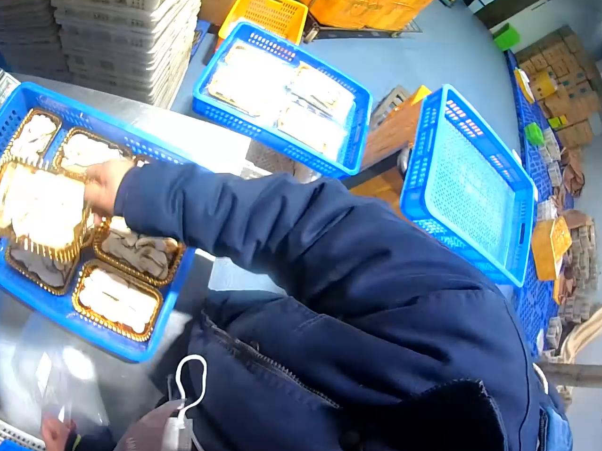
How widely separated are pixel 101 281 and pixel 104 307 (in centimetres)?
5.6

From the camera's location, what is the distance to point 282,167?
3.674 ft

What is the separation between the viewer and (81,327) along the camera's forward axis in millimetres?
414

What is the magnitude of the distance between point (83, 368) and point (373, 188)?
1.05 meters

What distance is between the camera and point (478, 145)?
82.5 centimetres

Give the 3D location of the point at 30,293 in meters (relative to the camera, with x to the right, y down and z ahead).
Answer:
(-0.548, 0.145, 0.388)

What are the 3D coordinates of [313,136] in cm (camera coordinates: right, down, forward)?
(4.7, -30.0, 94.8)

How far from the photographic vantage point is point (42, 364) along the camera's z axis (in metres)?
0.32

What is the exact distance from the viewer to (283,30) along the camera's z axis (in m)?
1.64

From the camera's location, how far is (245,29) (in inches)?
34.24

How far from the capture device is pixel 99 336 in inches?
16.80

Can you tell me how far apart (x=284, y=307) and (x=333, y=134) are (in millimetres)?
849

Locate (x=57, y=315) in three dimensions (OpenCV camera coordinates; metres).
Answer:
(-0.477, 0.185, 0.404)

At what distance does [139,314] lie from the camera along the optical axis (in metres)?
0.51

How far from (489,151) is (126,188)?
1046 mm

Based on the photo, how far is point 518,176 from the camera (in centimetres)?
83.6

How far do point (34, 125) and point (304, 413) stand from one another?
0.77 m
